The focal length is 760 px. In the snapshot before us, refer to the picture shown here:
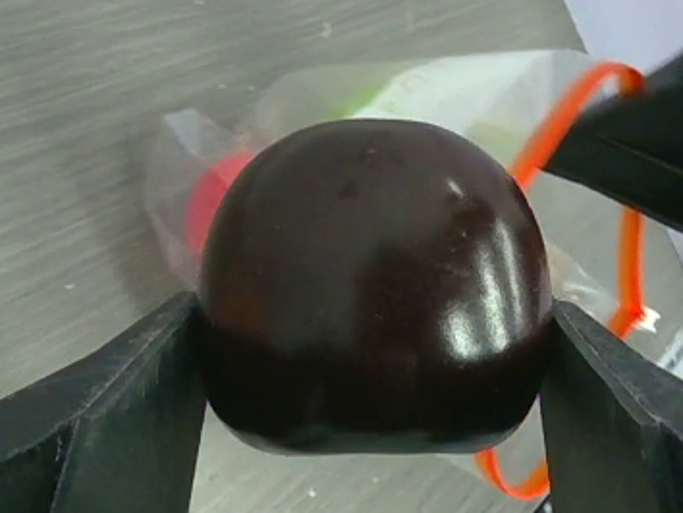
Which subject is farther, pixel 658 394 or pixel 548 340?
pixel 548 340

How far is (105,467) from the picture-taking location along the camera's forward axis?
3.67 inches

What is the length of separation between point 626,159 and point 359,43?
310 mm

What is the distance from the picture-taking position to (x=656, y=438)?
8.1cm

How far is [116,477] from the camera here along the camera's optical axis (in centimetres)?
9.7

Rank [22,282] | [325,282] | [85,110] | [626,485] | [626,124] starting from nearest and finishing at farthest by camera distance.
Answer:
[626,485] < [325,282] < [626,124] < [22,282] < [85,110]

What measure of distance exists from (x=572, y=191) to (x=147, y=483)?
637 mm

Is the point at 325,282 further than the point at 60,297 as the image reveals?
No

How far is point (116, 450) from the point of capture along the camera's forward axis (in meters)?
0.097

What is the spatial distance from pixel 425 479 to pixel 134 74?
1.060 ft

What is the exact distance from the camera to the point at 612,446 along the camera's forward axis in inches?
3.75

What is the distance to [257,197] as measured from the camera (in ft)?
0.423

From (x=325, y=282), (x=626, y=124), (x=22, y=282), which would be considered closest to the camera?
(x=325, y=282)

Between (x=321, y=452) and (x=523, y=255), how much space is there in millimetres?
47

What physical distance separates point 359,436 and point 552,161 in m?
0.229

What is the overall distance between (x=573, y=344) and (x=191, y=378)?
6.4 centimetres

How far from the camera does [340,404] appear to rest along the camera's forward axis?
119mm

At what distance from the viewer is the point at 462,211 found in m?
0.124

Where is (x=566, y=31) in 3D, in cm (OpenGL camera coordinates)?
(22.8, 22.7, -74.6)

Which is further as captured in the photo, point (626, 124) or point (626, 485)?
point (626, 124)

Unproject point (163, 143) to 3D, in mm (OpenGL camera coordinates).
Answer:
(-104, 66, -447)

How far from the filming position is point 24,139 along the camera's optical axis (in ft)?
1.323

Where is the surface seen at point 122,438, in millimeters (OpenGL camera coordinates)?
(-28, -23, -98)
